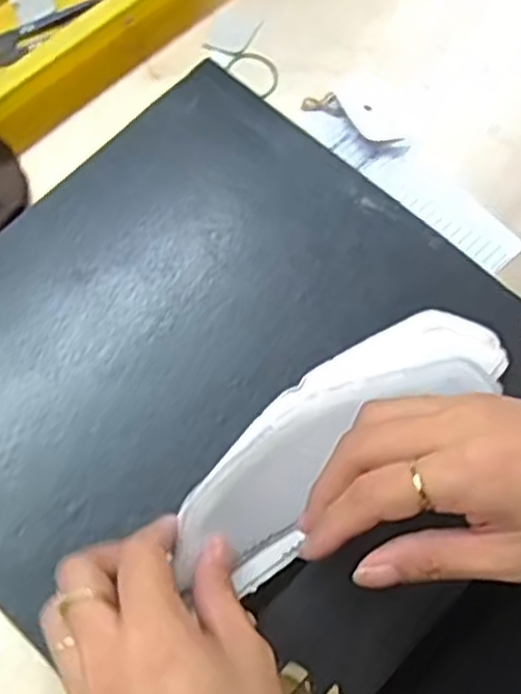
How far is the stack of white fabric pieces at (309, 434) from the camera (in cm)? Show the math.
Opposite edges: (177, 587), (490, 330)
Physical span ≈ 19.5 cm
Apparent span = √((490 − 177)² + (587 − 330)²) = 405 px
Focal length ≈ 740 px
Distance from the camera = focal length × physical span / apparent span = 740 × 19.5 / 405 = 35.6 cm
